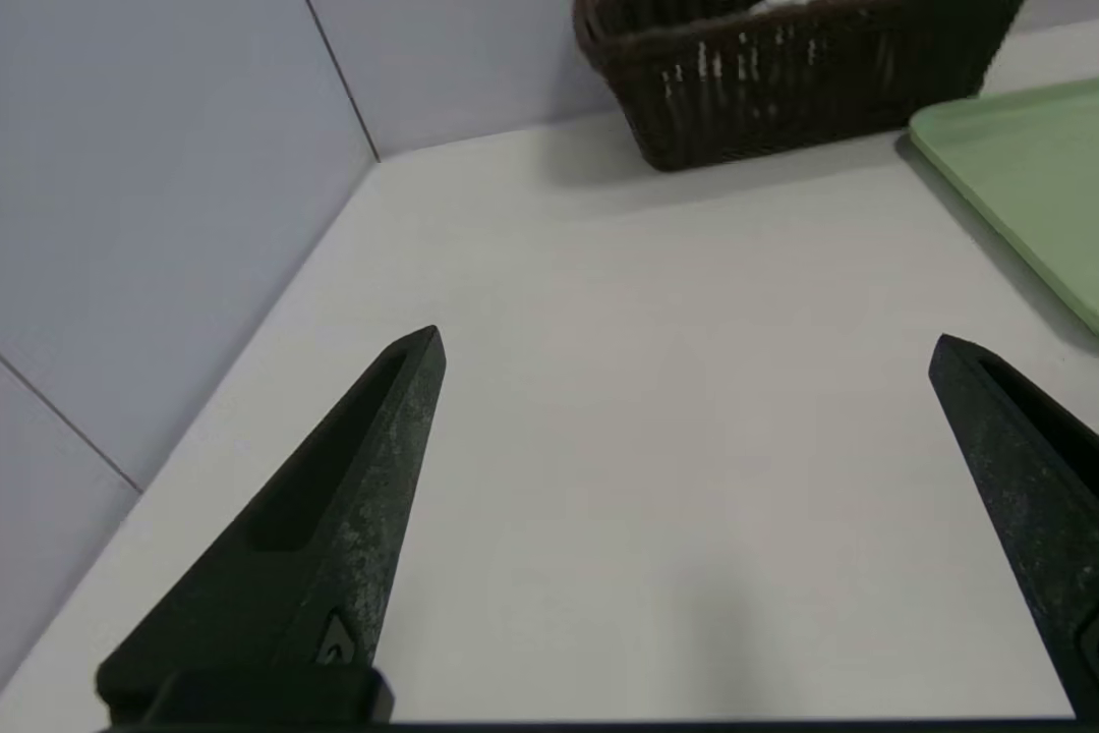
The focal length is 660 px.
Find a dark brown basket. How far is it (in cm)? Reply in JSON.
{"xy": [738, 85], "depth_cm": 41.1}
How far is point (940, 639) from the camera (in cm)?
18.4
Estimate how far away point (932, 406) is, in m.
0.251
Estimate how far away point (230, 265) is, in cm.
40.0
